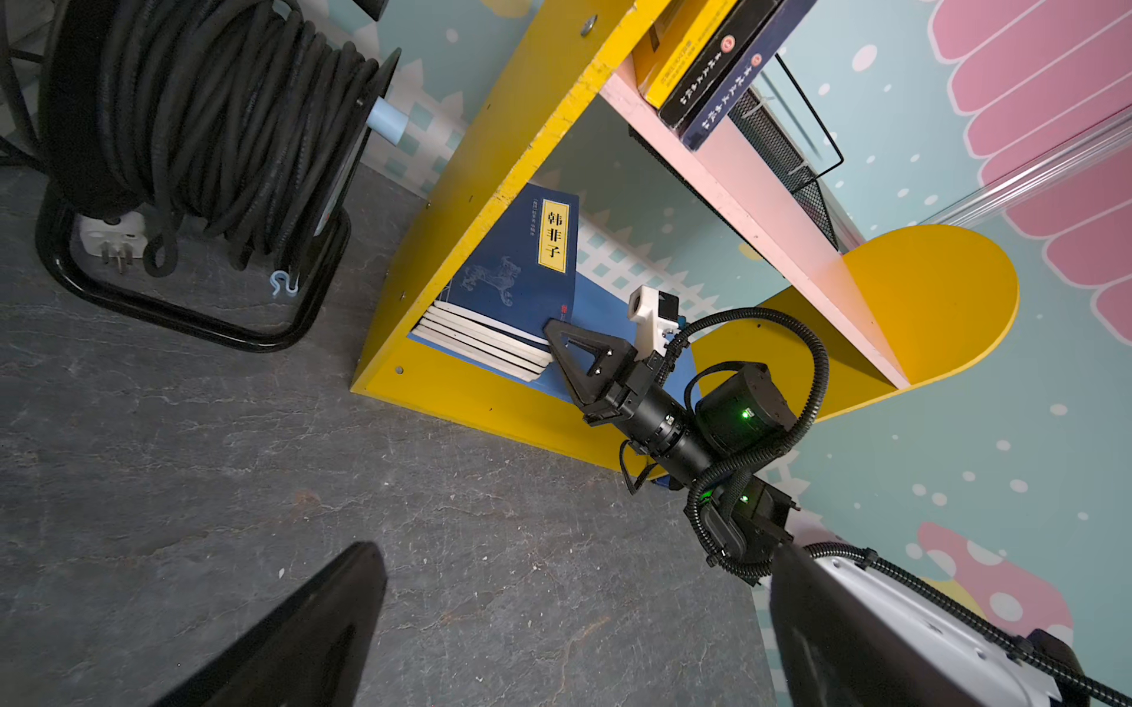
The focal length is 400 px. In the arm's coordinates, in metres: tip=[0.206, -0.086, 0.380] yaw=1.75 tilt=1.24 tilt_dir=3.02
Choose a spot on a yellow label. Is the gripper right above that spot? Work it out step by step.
Yellow label: at (556, 212)
Where the gripper would land: (272, 639)
Error right in the image ≈ 0.097 m
Error up in the image ≈ 0.374 m
Image right, in the arm's axes = (cos(yaw), sin(yaw)) = (cos(1.75), sin(1.75)) = (-0.178, 0.984)
Image up, in the arm's axes = (-sin(yaw), cos(yaw)) = (-0.984, -0.178)
Move = error right · image right + error up · image up = 0.097 · (-0.178, 0.984) + 0.374 · (-0.984, -0.178) = (-0.385, 0.029) m
Goal = tip + move = (0.206, -0.086) + (-0.385, 0.029) = (-0.179, -0.057) m
Length of the move = √((-0.385)² + 0.029²) = 0.386 m
Lined up (within 0.02 m)? 0.386 ≥ 0.02, so no
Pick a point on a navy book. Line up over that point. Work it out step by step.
Navy book: at (513, 283)
Where the gripper would land: (272, 639)
Error right in the image ≈ 0.066 m
Error up in the image ≈ 0.262 m
Image right, in the arm's axes = (cos(yaw), sin(yaw)) = (cos(1.75), sin(1.75)) = (-0.178, 0.984)
Image up, in the arm's axes = (-sin(yaw), cos(yaw)) = (-0.984, -0.178)
Move = error right · image right + error up · image up = 0.066 · (-0.178, 0.984) + 0.262 · (-0.984, -0.178) = (-0.270, 0.018) m
Goal = tip + move = (0.206, -0.086) + (-0.270, 0.018) = (-0.064, -0.068) m
Length of the move = √((-0.270)² + 0.018²) = 0.271 m
Lined up before the move (within 0.02 m)? 0.271 ≥ 0.02, so no
